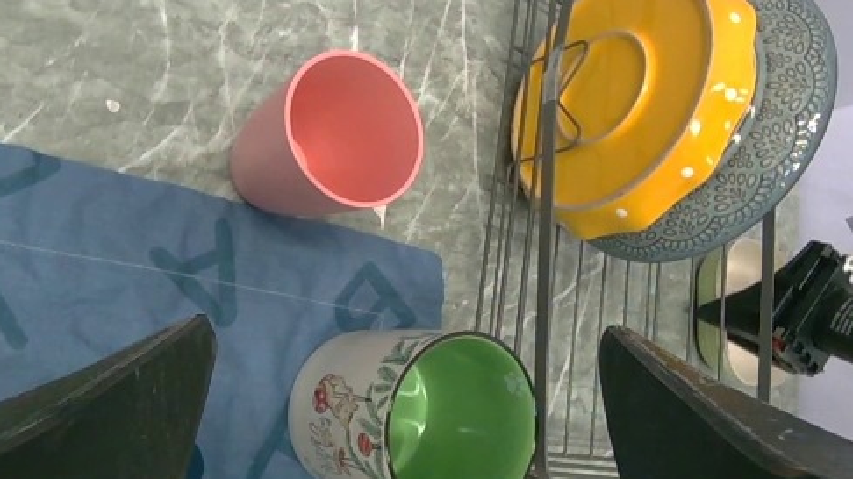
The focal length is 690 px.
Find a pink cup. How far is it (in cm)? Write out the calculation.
Pixel: (334, 144)
Endpoints: (232, 149), (421, 117)
Span in the image = sqrt((421 - 232)^2 + (149 - 117)^2) = 192 px
Actual span ≈ 10.9 cm
Depth = focal length * actual span / span in the image = 690 * 10.9 / 192 = 39.2 cm
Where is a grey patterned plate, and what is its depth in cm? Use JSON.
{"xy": [752, 181], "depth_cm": 41.3}
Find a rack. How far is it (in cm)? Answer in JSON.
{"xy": [541, 302], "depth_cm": 42.0}
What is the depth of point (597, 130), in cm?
45.9
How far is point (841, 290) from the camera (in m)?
0.564
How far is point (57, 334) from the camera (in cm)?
33.5
